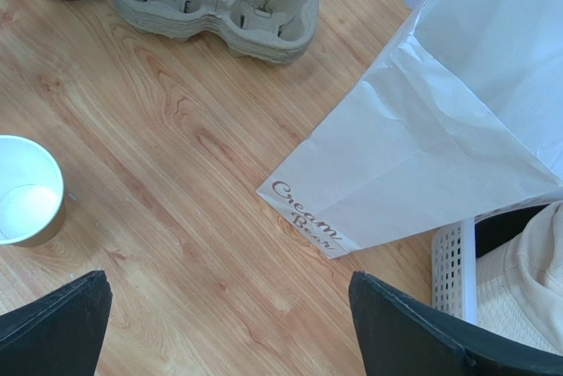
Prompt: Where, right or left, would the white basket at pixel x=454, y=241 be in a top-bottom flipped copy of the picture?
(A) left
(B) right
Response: B

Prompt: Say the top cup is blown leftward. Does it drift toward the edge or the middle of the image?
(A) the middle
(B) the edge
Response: B

